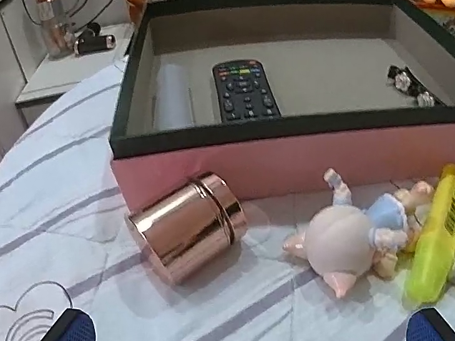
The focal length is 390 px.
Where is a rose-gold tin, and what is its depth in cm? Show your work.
Location: (188, 229)
Opposite edges: (147, 254), (236, 199)
Size in the image = √((236 - 147)² + (254 - 199)²) = 105 px
Physical size ≈ 5.3 cm
Depth = focal length × physical size / size in the image = 390 × 5.3 / 105 = 19.7 cm
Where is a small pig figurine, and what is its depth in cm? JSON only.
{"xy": [351, 238], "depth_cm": 18.5}
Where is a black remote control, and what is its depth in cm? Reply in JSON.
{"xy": [244, 88], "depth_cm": 29.4}
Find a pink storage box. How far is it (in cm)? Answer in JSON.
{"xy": [313, 160], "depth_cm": 22.8}
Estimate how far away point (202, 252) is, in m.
0.19
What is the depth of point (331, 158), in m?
0.23
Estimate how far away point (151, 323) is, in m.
0.19
